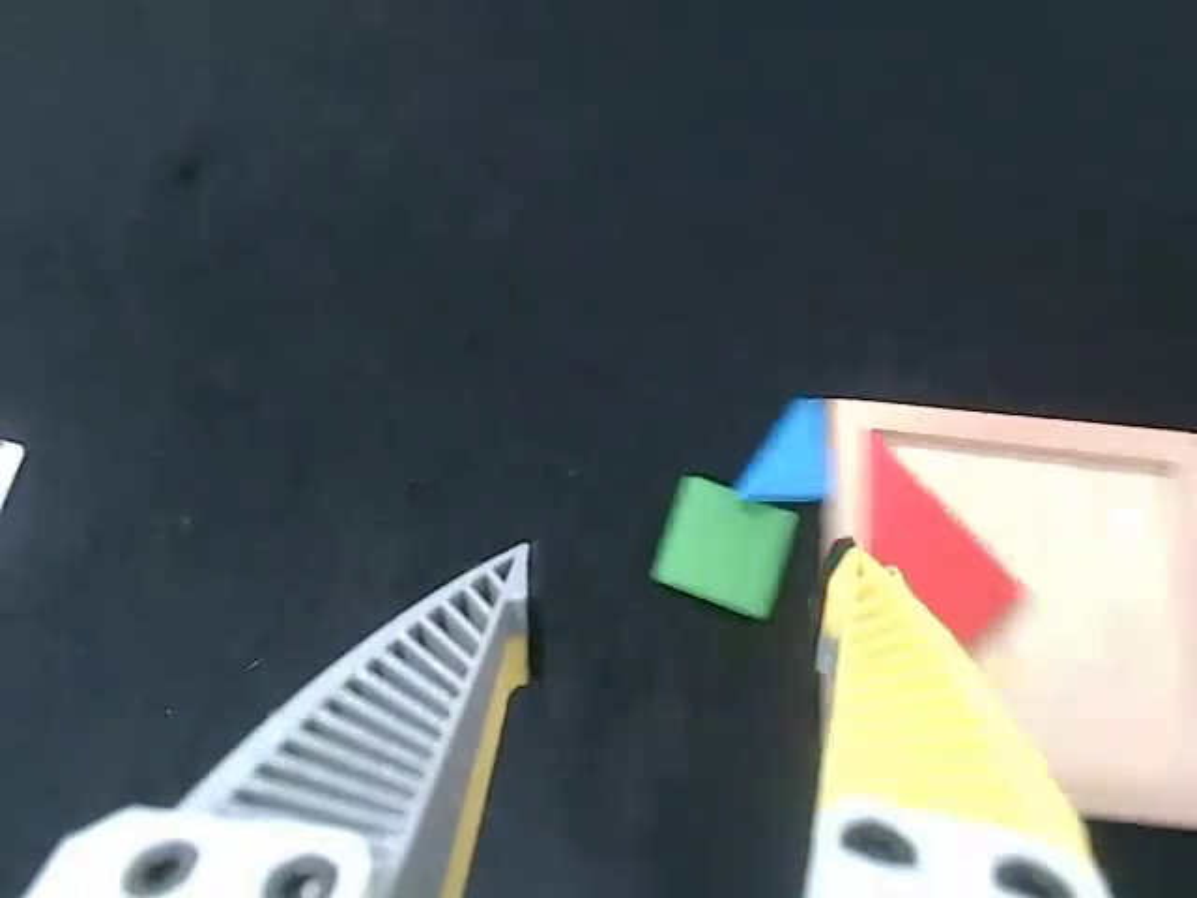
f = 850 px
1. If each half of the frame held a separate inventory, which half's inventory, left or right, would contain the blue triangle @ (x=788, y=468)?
right
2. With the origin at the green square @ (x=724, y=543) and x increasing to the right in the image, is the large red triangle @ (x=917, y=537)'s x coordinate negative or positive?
positive
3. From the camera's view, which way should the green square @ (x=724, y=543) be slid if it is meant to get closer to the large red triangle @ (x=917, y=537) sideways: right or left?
right
